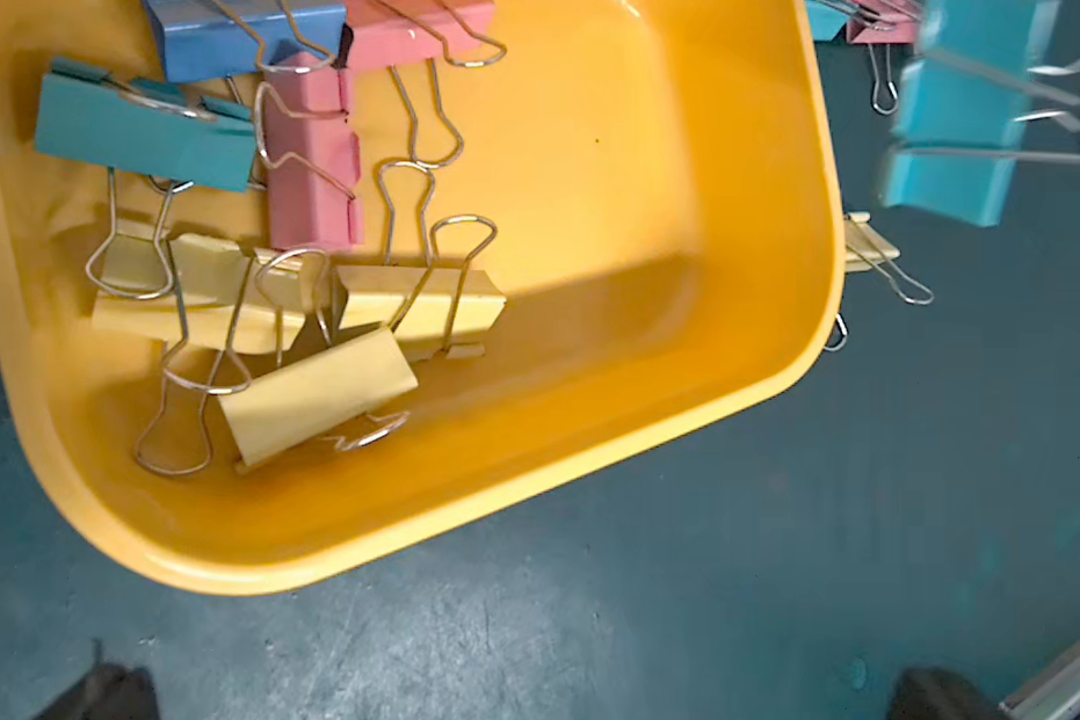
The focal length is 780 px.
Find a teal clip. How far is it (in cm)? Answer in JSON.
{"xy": [122, 123], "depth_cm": 19.0}
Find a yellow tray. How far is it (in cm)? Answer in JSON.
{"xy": [647, 171], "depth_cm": 29.9}
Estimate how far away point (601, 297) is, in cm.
28.3
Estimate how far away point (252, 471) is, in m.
0.212
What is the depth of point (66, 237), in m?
0.197
